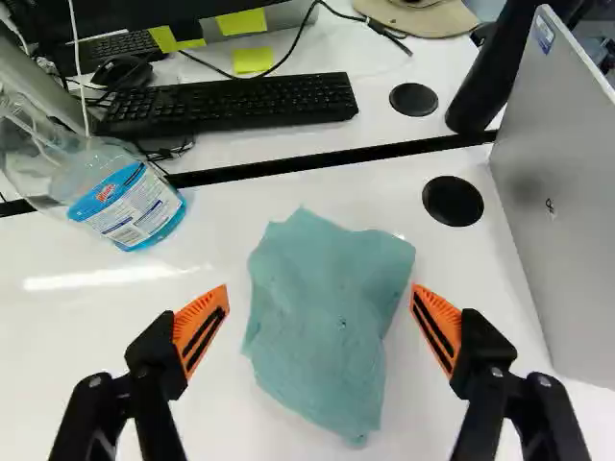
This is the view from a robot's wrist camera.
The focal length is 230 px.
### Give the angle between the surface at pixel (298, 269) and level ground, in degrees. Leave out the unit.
20

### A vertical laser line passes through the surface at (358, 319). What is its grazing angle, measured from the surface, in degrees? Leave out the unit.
70

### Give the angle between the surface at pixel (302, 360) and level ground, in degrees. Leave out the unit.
8

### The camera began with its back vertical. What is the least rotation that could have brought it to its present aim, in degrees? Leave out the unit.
66

